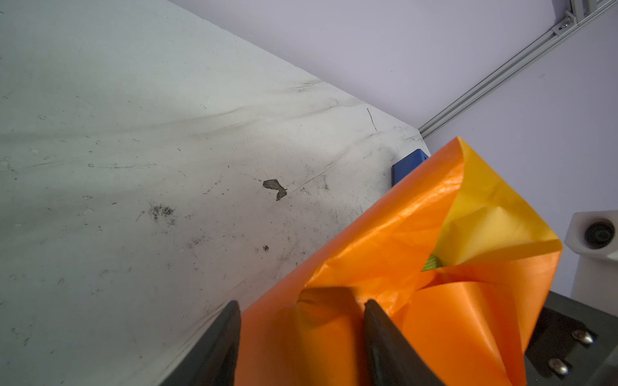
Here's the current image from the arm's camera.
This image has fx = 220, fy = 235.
[request] What's the distance from my viewpoint to the point at (475, 338)?
1) 208 mm
2) 108 mm
3) 56 mm
[reply] 2
[request] the point at (380, 257) vs the point at (391, 122), which is further away
1) the point at (380, 257)
2) the point at (391, 122)
[reply] 2
[request] Hey, which is nearer the camera, the point at (209, 188) or the point at (251, 80)?
1) the point at (209, 188)
2) the point at (251, 80)
[reply] 1
